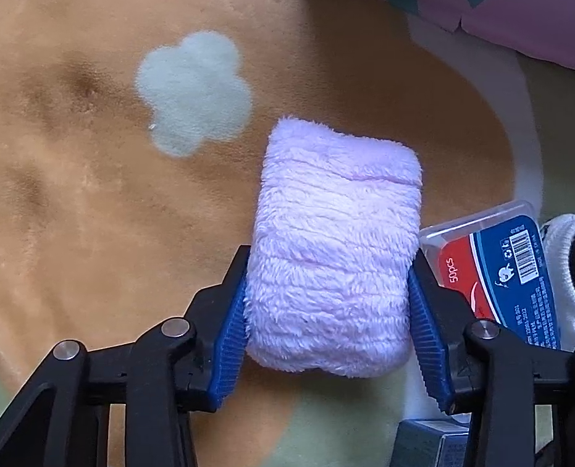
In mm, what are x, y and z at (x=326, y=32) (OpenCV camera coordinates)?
(13, -72, 123)

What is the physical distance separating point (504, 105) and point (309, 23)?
8.5 cm

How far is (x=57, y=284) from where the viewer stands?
105mm

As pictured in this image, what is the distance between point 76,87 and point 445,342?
0.430ft

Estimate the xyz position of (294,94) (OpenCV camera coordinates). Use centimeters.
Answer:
(0.2, -4.5, 11.9)

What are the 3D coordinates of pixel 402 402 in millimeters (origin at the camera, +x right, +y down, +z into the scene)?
(37, 60, 118)

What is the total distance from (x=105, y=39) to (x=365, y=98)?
0.10 m

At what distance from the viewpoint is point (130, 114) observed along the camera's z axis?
110mm

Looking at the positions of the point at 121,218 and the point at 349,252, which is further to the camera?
the point at 121,218

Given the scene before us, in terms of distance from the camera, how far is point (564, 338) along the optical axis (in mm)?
115

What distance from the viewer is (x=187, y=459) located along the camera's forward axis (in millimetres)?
56

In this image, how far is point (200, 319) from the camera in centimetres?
8.8

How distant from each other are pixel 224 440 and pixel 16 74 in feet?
0.46

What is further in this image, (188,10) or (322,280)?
(188,10)

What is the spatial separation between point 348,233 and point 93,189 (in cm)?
7.9

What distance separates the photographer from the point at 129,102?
110 mm

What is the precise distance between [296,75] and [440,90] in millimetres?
55

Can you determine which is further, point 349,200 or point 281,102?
point 281,102

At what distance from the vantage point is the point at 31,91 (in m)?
0.10

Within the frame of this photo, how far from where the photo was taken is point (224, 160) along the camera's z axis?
0.11 metres

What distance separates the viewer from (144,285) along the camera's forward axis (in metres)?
0.11
